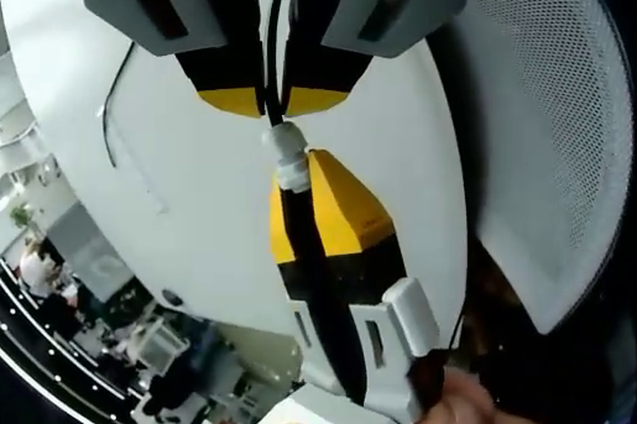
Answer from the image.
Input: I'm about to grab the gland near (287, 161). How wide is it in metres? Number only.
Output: 0.015
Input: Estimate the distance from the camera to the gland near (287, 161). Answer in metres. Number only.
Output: 0.112
